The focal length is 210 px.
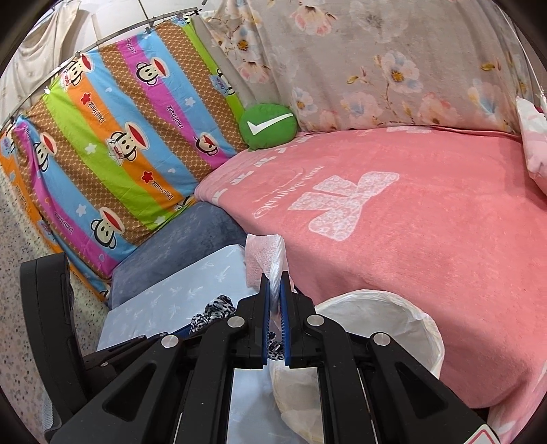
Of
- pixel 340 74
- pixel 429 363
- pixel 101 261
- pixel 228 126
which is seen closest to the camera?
pixel 429 363

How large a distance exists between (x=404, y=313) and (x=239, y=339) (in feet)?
0.982

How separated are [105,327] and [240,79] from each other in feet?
4.780

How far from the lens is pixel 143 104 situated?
2.592 feet

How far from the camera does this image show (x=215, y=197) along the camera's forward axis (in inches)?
36.43

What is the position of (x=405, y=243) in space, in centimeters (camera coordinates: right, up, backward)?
(22.7, -2.4, -31.7)

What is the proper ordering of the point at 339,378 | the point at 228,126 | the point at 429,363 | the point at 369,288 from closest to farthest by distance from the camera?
the point at 339,378 < the point at 429,363 < the point at 369,288 < the point at 228,126

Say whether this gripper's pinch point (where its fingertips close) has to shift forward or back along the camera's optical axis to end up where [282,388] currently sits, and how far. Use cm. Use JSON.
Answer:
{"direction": "forward", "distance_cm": 11.4}

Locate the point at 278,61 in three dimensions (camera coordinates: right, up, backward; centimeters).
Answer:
(1.8, 85.9, -82.7)

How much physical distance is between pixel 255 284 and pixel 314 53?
98.8 cm

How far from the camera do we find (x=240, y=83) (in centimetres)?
106.5

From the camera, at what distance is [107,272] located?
35.78 inches

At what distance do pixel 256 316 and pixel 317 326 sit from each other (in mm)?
26

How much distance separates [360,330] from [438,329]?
18.0 cm

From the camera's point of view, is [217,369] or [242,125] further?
[242,125]

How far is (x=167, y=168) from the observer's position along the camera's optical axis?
1.002 m

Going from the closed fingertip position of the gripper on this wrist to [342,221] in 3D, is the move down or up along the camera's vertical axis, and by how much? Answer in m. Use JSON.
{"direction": "up", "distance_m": 0.055}

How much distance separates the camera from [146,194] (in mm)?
966

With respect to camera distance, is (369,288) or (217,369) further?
(369,288)

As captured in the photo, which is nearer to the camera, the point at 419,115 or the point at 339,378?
the point at 339,378

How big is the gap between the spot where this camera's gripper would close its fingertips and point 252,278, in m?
0.016

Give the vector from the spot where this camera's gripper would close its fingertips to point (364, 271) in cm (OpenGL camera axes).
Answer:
(14.7, -3.3, -19.5)

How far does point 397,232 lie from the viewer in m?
0.345

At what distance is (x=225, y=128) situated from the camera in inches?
45.43

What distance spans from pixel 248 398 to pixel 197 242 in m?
0.688

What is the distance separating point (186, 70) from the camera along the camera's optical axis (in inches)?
34.46

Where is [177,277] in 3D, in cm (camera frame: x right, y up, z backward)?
(-30.6, -15.0, -60.7)
